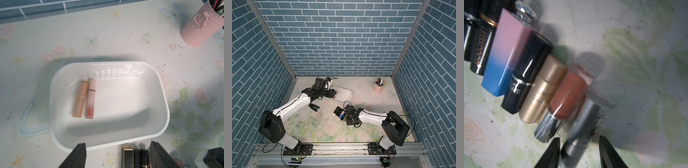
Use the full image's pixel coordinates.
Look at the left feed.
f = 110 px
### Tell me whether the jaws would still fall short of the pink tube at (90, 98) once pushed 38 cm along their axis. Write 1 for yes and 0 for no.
0

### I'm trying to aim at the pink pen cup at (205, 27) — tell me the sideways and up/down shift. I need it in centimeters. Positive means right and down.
(27.9, -7.9)

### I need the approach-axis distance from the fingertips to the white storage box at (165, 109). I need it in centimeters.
13.6

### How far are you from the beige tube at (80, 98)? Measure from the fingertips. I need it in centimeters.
18.9

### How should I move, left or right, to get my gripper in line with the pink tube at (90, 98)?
left

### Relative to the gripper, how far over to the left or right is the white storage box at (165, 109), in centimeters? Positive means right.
11.0

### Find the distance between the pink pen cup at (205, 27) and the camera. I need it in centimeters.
34.7

